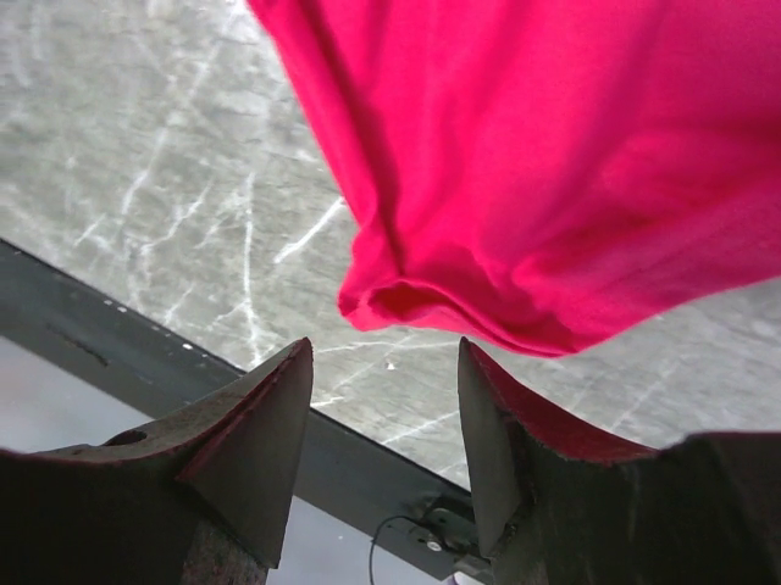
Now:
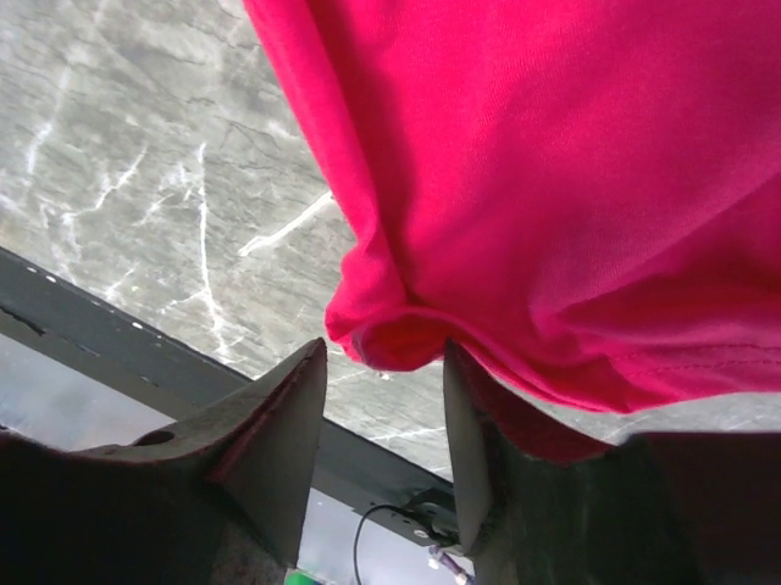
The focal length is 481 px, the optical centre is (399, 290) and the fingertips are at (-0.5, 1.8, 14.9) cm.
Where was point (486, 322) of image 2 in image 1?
[459, 289]
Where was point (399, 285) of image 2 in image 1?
[393, 263]
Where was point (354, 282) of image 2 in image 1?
[360, 262]
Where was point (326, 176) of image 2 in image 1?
[337, 180]
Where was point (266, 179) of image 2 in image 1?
[296, 195]
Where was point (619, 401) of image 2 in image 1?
[567, 345]
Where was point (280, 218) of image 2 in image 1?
[305, 226]
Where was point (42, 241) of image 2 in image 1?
[121, 274]
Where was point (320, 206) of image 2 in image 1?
[334, 211]
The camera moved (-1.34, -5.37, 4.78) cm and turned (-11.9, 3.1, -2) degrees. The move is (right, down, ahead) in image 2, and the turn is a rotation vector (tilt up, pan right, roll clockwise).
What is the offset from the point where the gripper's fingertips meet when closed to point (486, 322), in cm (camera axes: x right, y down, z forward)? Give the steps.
Same point in image 1: (459, 289)
Lens distortion: small
With the camera's turn undone = (459, 289) rotated by (11.9, -3.1, 2) degrees = (435, 190)
Parallax in y = 190 − 322 = -132 px
Pixels from centre = 190 − 290 = -100 px
Depth = (focal length × move down − pixels from centre × move ahead) / parallax = (481 × (-5.37) − (-100) × 4.78) / (-132) = (-2582.97 − (-478)) / (-132) = -2104.97 / (-132) = 15.9 cm
Right of the camera = (x − centre x) × depth / focal length = (486 − 399) × 15.9 / 481 = 2.9 cm
Down from the camera = (y − centre y) × depth / focal length = (322 − 290) × 15.9 / 481 = 1.1 cm
Offset = (right, down, depth) − fingertips = (2.9, 1.1, 15.9) − (-0.5, 1.8, 14.9) = (3.4, -0.7, 1.0) cm
Between the fingers? maybe
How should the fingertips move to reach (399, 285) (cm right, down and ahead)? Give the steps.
Same point in image 1: (393, 263)
Lens distortion: small
With the camera's turn undone = (393, 263) rotated by (11.9, -3.1, 2) degrees = (369, 159)
Parallax in y = 159 − 285 = -126 px
Pixels from centre = 159 − 290 = -131 px
Depth = (focal length × move down − pixels from centre × move ahead) / parallax = (481 × (-5.37) − (-131) × 4.78) / (-126) = (-2582.97 − (-626.18)) / (-126) = -1956.79 / (-126) = 15.5 cm
Right of the camera = (x − centre x) × depth / focal length = (399 − 399) × 15.5 / 481 = 0.0 cm
Down from the camera = (y − centre y) × depth / focal length = (285 − 290) × 15.5 / 481 = -0.2 cm
Offset = (right, down, depth) − fingertips = (0.0, -0.2, 15.5) − (-0.5, 1.8, 14.9) = (0.5, -2.0, 0.6) cm
Between the fingers? no
